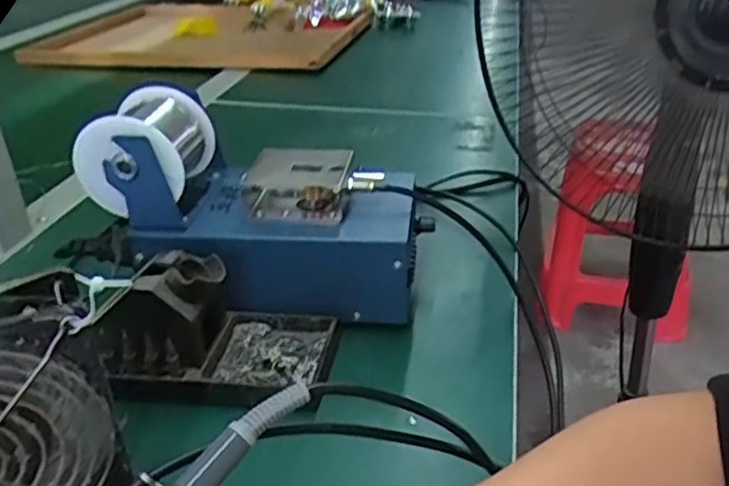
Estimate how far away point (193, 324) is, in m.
0.395
